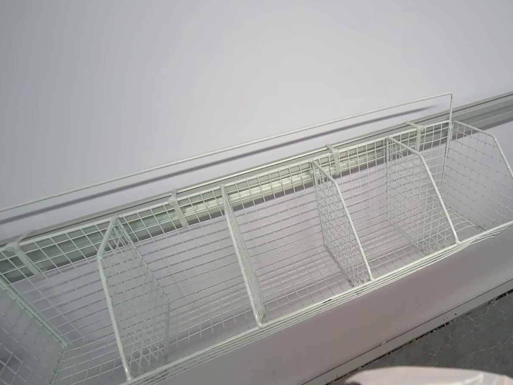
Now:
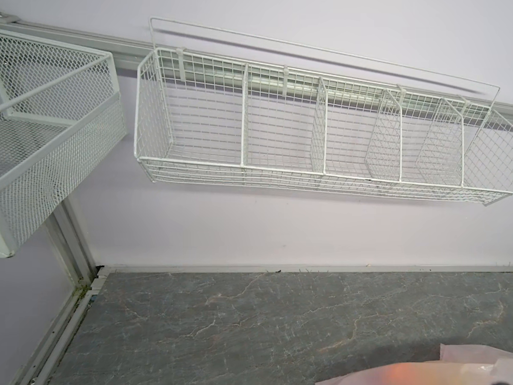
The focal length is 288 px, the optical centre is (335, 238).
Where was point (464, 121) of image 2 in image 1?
[425, 148]
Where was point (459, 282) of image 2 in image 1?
[495, 317]
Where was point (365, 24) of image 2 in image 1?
[252, 99]
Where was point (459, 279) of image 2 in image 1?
[493, 313]
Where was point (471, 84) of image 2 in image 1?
[415, 104]
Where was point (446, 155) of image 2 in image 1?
[419, 190]
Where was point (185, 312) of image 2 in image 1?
out of view
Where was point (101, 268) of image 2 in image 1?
out of view
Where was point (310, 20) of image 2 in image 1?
[179, 126]
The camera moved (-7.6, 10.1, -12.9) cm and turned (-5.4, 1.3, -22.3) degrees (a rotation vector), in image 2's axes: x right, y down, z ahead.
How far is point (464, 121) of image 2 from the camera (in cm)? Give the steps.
Same point in image 1: (425, 148)
Lens distortion: small, but non-square pixels can throw off triangulation
Depth by eye ≈ 55.4 cm
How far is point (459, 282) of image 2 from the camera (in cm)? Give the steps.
Same point in image 1: (495, 317)
Lens distortion: small, but non-square pixels can throw off triangulation
Depth by eye ≈ 74.6 cm
